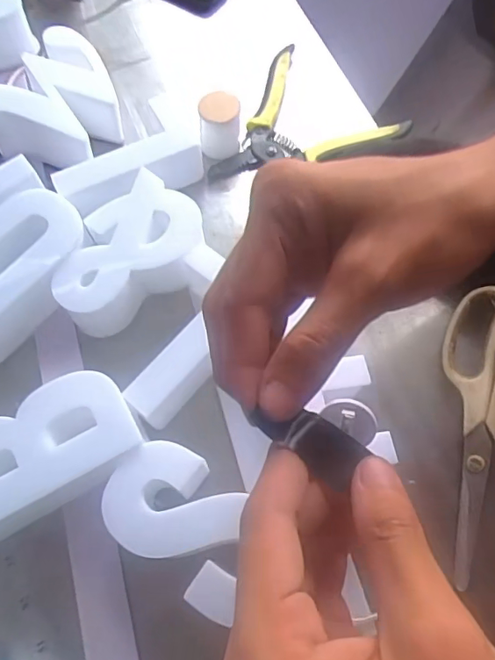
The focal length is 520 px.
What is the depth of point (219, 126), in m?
0.397
